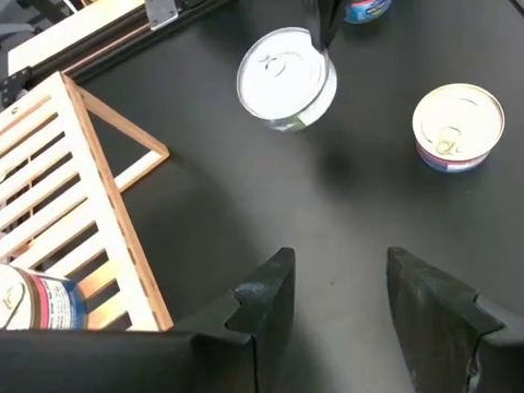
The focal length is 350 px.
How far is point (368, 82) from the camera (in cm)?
44.0
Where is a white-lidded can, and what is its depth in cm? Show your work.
Position in the image: (285, 76)
Opposite edges: (253, 114), (316, 51)
Span in pixels = sqrt((316 - 253)^2 + (114 - 51)^2) = 89 px
True span ≈ 7.4 cm
Distance = focal length * true span / span in pixels = 350 * 7.4 / 89 = 29.1 cm
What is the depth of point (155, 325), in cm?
23.2
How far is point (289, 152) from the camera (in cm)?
44.1
